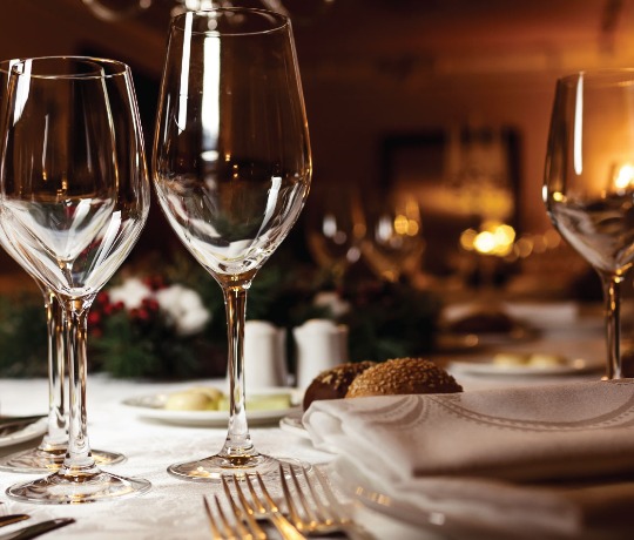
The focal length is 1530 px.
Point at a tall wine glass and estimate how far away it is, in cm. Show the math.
Position in the image: (230, 174)
Edges: (230, 8), (237, 473)
Apparent span = √((237 − 230)² + (473 − 8)²) = 465 px
Physical span ≈ 25.8 cm
Depth = focal length × physical span / apparent span = 1530 × 25.8 / 465 = 84.9 cm
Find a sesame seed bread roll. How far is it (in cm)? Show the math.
Position in the image: (403, 379)
Edges: (350, 384), (452, 377)
Apparent span = √((452 − 350)² + (384 − 377)²) = 102 px
Physical span ≈ 6.2 cm
Depth = focal length × physical span / apparent span = 1530 × 6.2 / 102 = 93.0 cm
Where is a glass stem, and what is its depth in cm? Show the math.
Position in the image: (78, 390)
Edges: (75, 301), (78, 474)
Apparent span = √((78 − 75)² + (474 − 301)²) = 173 px
Physical span ≈ 9.5 cm
Depth = focal length × physical span / apparent span = 1530 × 9.5 / 173 = 84.0 cm
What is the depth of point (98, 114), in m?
0.827
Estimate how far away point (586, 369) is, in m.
1.304
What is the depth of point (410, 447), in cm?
72.4
